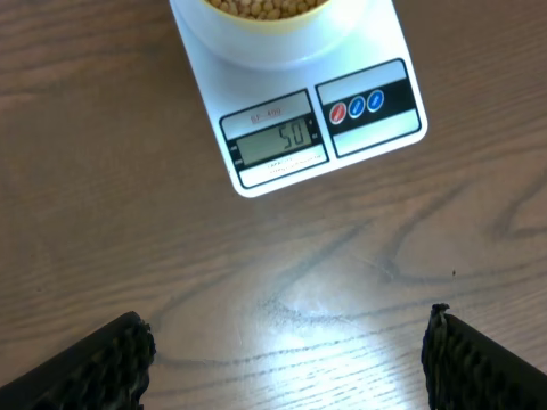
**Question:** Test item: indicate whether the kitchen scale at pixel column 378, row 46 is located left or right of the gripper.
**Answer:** I'm going with right.

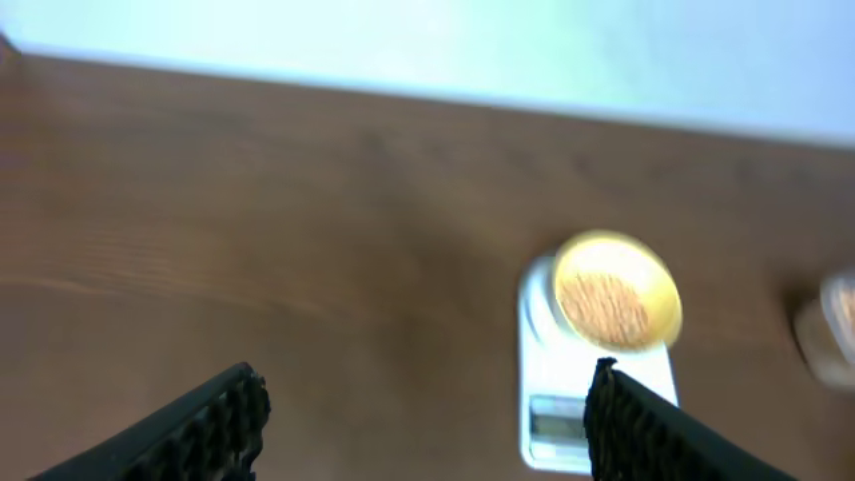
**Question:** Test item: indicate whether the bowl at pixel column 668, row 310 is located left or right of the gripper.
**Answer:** I'm going with right.

